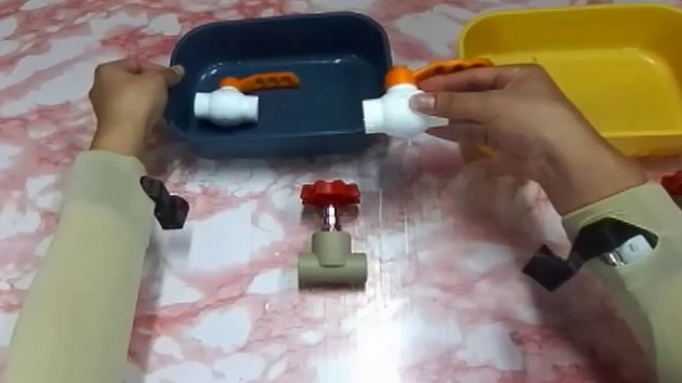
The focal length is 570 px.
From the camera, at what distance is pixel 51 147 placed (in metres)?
0.65

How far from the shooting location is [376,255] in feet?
1.91

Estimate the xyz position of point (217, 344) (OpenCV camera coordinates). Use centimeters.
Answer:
(-11.8, 14.5, 54.2)

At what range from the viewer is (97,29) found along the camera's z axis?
0.73 m

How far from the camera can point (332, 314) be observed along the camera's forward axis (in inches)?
21.81

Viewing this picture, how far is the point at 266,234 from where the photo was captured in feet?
1.94

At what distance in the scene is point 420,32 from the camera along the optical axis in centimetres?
70.9

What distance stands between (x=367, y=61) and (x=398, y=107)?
19.2cm

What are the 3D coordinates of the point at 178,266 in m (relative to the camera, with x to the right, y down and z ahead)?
(-0.167, 0.077, 0.576)

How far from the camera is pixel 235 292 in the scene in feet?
1.85

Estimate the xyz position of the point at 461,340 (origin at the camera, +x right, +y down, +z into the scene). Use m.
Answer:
(0.106, 0.132, 0.544)

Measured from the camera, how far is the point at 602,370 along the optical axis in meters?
0.53

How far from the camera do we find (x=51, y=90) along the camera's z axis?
68.4 cm
